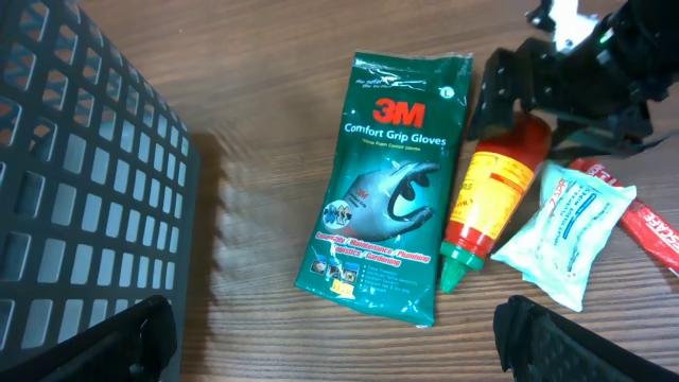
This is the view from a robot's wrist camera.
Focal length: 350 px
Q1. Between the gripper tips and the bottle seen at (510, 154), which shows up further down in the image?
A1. the gripper tips

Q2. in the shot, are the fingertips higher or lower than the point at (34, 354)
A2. higher

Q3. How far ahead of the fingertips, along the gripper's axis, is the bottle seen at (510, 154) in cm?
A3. 21.4 centimeters

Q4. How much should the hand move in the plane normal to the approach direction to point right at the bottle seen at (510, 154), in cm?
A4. 14.9 centimeters to the right / 3.0 centimeters down

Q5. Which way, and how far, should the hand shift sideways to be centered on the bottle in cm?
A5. 14.9 centimeters to the right

